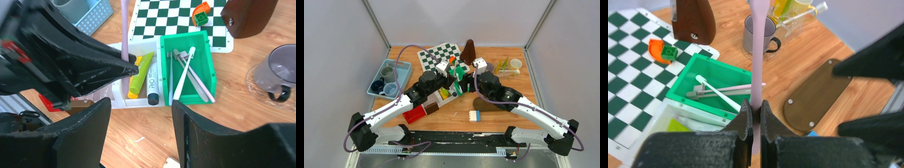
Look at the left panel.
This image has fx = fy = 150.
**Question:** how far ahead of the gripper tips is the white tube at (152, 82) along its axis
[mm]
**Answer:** 167

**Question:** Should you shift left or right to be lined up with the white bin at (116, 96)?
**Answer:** left

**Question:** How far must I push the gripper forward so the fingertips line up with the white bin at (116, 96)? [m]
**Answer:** 0.144

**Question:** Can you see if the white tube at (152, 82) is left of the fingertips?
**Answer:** nope

